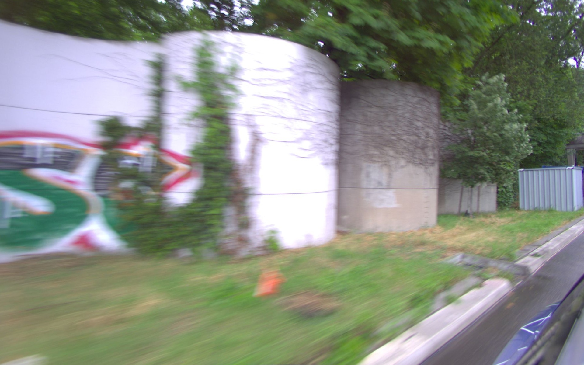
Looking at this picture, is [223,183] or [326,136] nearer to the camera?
[223,183]

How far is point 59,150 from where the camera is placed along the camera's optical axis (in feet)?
19.9

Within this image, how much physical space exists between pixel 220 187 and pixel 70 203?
10.9ft

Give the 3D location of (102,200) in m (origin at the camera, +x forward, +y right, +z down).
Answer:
(6.32, -3.90, 0.44)

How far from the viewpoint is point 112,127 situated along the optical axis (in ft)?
20.2

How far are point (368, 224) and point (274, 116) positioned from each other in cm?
442

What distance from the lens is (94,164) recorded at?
6.29 metres

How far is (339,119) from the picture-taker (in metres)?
8.89

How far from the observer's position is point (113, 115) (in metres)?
6.36

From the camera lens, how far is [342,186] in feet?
29.1

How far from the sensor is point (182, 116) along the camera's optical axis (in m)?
5.97

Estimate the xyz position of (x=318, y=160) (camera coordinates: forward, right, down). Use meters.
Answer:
(6.80, 0.69, -0.40)

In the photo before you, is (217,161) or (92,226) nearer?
(217,161)

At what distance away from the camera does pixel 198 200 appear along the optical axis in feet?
18.9

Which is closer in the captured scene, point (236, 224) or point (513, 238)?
point (236, 224)

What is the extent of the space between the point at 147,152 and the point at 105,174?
38.8 inches

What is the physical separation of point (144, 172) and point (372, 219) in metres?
6.05

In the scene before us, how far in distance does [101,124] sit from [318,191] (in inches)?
187

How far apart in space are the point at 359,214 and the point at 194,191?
4913mm

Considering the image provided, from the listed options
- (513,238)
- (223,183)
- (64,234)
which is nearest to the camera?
(223,183)

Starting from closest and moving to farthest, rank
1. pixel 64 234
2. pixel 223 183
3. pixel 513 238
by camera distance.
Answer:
pixel 223 183 → pixel 64 234 → pixel 513 238

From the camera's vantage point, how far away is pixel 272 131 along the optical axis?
608cm

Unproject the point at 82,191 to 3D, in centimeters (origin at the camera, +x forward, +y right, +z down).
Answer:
(624, -426, 24)
